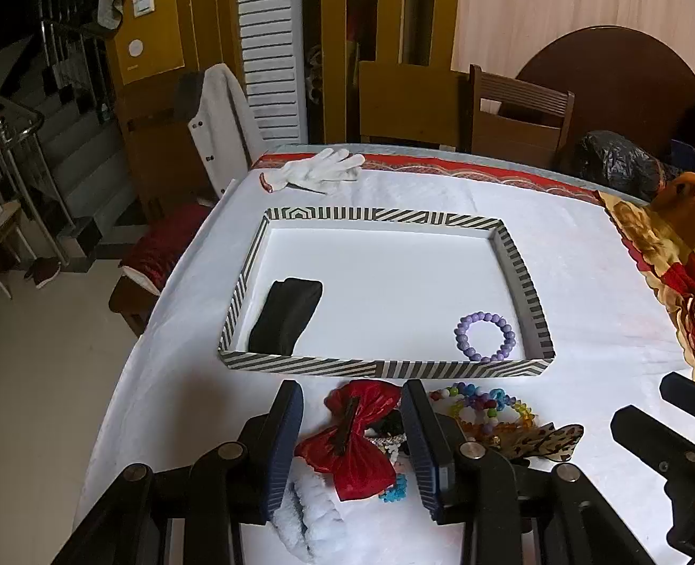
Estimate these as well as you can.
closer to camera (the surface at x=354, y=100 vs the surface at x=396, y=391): the surface at x=396, y=391
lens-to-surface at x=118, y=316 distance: 129 centimeters
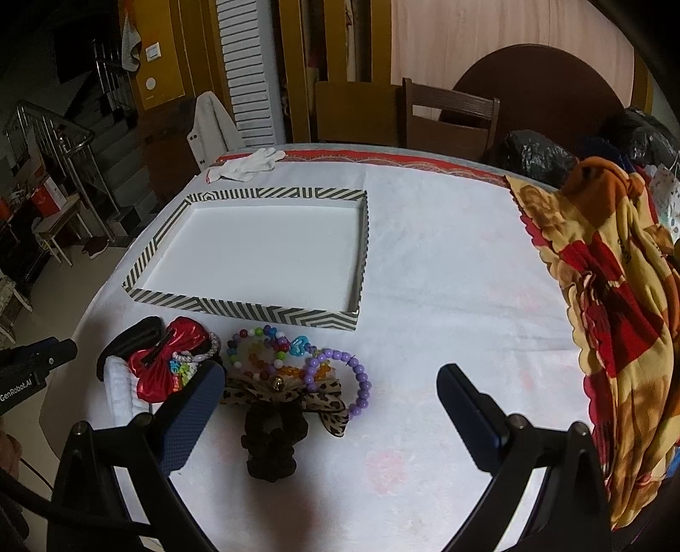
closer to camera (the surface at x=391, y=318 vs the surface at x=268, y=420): the surface at x=268, y=420
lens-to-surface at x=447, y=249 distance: 35 centimeters
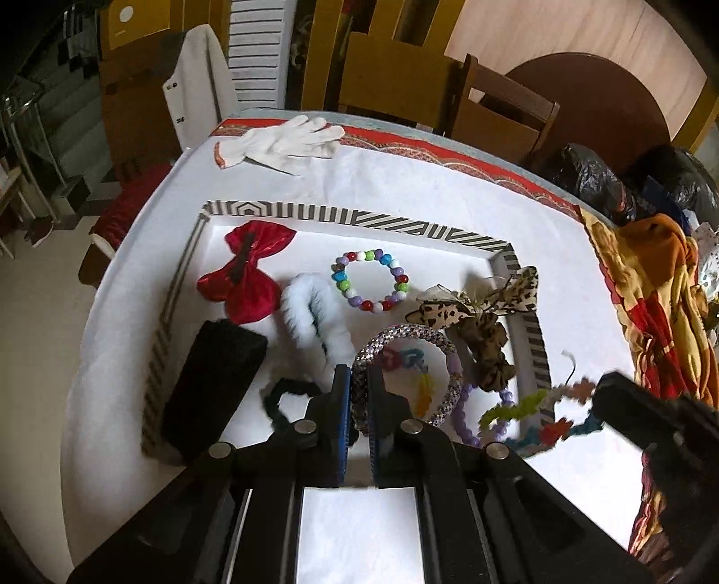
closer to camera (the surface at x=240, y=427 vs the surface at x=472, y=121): the surface at x=240, y=427
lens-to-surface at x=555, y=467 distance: 20 centimeters
